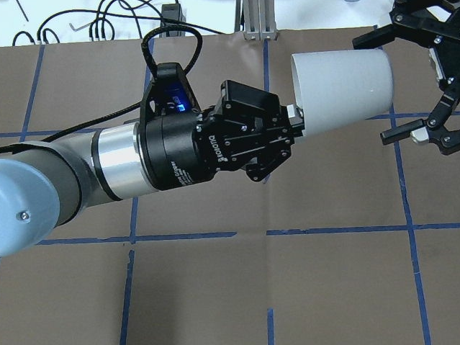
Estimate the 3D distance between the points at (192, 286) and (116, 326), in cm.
14.0
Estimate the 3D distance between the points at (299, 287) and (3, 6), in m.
1.073
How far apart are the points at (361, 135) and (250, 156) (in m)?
0.496
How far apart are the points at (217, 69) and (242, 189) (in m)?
0.294
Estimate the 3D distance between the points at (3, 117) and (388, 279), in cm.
82.5
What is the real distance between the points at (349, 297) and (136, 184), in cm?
44.9
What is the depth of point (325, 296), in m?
0.833
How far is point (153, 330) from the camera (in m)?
0.824
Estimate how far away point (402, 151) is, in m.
0.941
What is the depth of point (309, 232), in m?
0.877
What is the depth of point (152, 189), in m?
0.516
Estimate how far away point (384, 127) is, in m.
0.959
